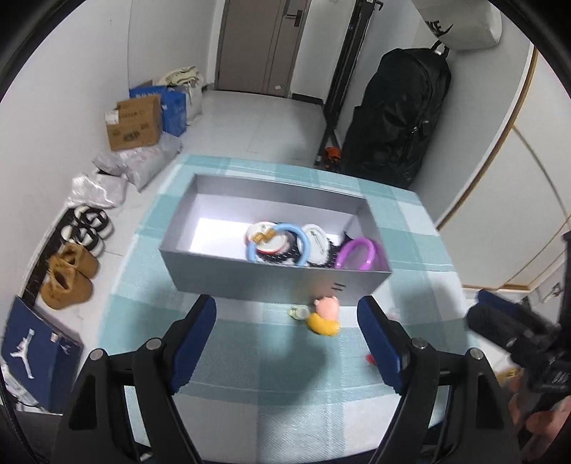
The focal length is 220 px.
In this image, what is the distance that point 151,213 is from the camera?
22.9cm

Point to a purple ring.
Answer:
[359, 253]

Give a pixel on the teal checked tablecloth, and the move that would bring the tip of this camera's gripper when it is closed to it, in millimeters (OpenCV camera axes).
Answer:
(250, 361), offset (-28, 60, 27)

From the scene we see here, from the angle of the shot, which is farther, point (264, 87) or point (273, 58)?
point (264, 87)

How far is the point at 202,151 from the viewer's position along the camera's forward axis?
1.08 meters

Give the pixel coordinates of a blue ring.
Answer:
[282,243]

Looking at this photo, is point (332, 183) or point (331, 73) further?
point (331, 73)

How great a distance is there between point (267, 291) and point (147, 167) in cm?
93.7

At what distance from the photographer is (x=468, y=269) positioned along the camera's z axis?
0.56 m

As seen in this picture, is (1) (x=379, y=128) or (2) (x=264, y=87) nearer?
(1) (x=379, y=128)

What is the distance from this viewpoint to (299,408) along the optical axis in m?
0.14

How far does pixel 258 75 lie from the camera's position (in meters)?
1.83

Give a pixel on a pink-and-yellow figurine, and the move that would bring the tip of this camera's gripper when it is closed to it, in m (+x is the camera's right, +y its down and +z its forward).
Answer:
(325, 316), offset (0.034, 0.026, 0.045)

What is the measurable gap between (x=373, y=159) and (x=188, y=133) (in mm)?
1206

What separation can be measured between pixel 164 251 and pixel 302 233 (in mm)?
129

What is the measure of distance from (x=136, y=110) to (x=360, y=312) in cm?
109.8

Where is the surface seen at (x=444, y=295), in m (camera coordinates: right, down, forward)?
(0.215, 0.071, 0.233)

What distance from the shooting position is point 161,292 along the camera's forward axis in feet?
0.58

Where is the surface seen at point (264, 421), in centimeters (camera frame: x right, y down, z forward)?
(-1.6, 13.6, 12.6)

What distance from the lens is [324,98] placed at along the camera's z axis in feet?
6.60

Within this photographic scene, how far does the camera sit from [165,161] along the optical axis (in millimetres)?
912

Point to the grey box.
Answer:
(271, 275)
